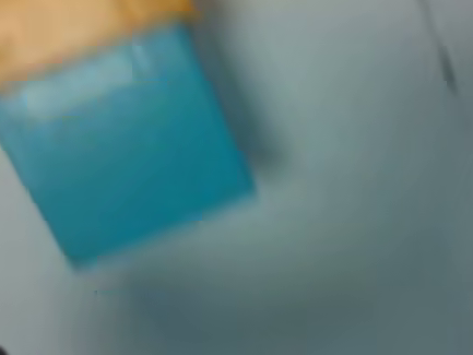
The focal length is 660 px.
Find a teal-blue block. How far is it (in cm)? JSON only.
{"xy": [119, 145], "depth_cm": 12.8}
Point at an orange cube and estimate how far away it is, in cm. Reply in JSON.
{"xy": [36, 6], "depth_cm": 12.1}
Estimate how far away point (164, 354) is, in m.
0.18
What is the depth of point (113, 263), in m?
0.17
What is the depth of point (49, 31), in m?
0.12
